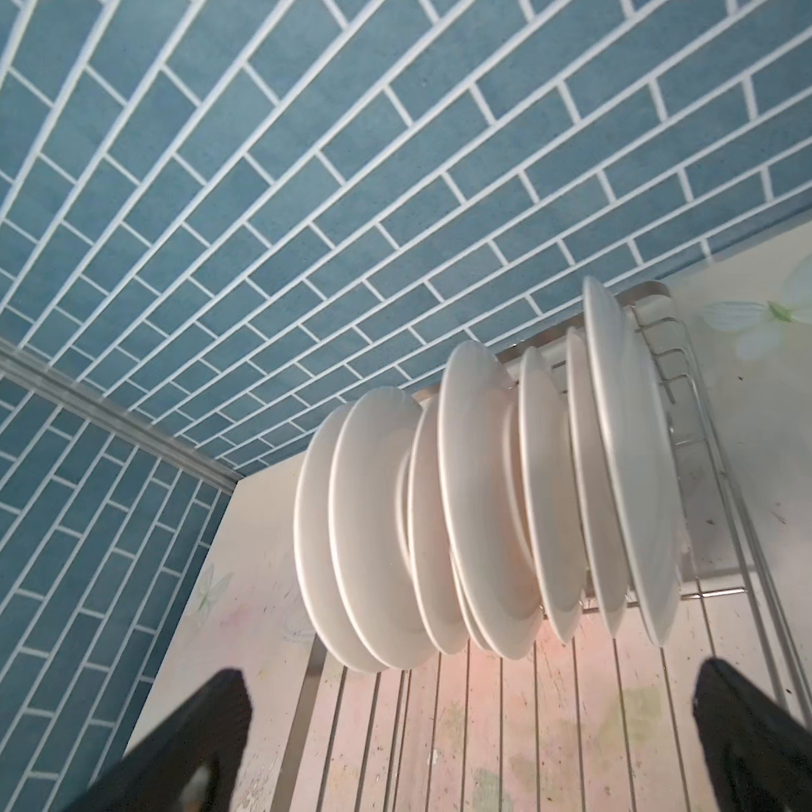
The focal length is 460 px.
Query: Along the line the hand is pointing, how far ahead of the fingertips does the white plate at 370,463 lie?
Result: Around 17.4 cm forward.
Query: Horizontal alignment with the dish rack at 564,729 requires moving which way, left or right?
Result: right
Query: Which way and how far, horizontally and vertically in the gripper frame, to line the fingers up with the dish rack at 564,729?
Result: Go 7.3 cm right and 23.9 cm down.
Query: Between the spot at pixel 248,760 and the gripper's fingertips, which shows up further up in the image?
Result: In the image, the gripper's fingertips appear further up.
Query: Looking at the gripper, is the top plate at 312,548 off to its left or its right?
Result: That's left.
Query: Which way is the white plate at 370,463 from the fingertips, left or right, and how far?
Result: 5.4 cm left.
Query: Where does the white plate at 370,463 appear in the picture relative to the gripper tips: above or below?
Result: In the picture, the white plate at 370,463 is above the gripper tips.
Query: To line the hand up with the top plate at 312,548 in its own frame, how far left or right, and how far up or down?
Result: Move 8.6 cm left and 9.1 cm down.
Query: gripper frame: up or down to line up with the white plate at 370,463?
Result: It's down in the gripper's frame.
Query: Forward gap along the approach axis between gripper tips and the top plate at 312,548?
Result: 14.5 cm or so.
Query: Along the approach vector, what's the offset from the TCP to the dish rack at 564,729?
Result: It's 13.7 cm.
